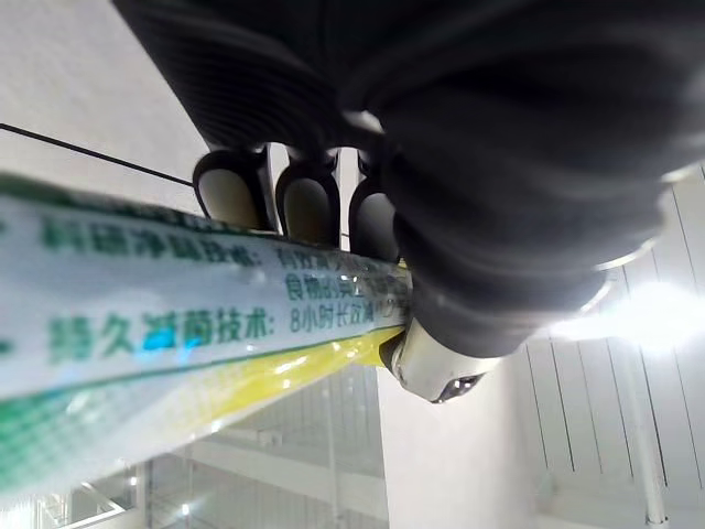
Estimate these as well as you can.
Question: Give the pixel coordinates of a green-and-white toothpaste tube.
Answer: 165,319

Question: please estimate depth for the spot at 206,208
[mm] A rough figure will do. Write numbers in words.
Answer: one hundred three millimetres

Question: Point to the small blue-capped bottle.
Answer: no small blue-capped bottle in this image

